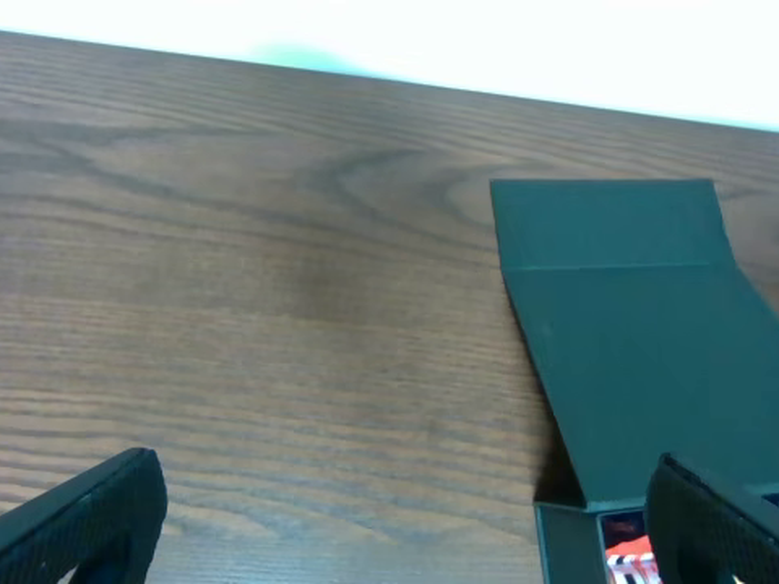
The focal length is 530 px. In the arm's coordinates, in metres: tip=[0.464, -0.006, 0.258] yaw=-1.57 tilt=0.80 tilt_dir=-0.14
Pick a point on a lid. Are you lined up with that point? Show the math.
Lid: at (677, 370)
Going straight down, the gripper lands at: (337, 477)
Error right in the picture ≈ 0.217 m
Error up in the picture ≈ 0.069 m
Picture right, in the arm's axes = (cos(yaw), sin(yaw)) = (cos(-1.57), sin(-1.57)) = (0.001, -1.000)
Picture up, in the arm's axes = (-sin(yaw), cos(yaw)) = (1.000, 0.001)
Move = error right * picture right + error up * picture up = 0.217 * (0.001, -1.000) + 0.069 * (1.000, 0.001) = (0.069, -0.217) m
Goal = tip + move = (0.464, -0.006) + (0.069, -0.217) = (0.533, -0.223) m
Length of the move = sqrt(0.069^2 + (-0.217)^2) = 0.228 m
Lined up (within 0.02 m)? 0.228 >= 0.02, so no
